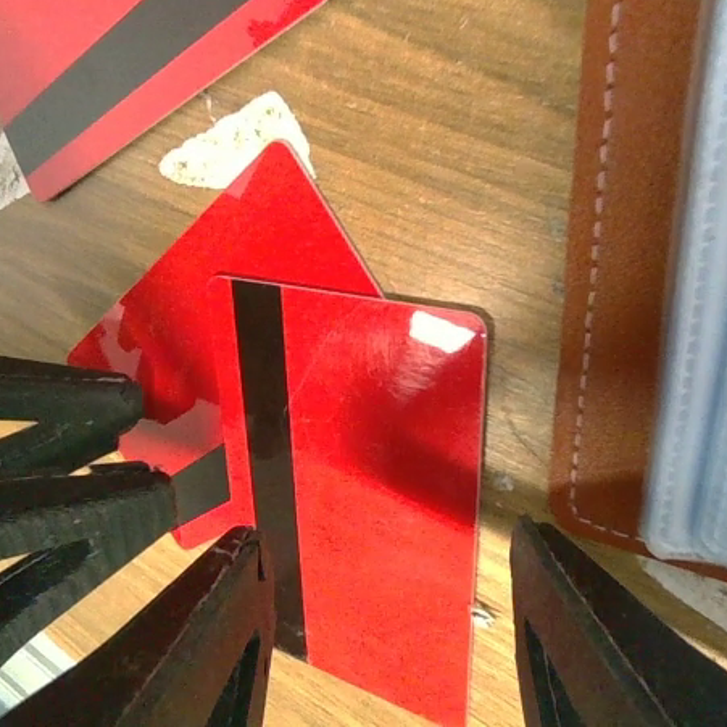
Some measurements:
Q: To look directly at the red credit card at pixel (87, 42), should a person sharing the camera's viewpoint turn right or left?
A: left
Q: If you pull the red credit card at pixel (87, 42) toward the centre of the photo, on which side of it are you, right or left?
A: right
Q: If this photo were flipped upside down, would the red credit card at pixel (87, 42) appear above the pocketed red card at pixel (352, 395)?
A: no
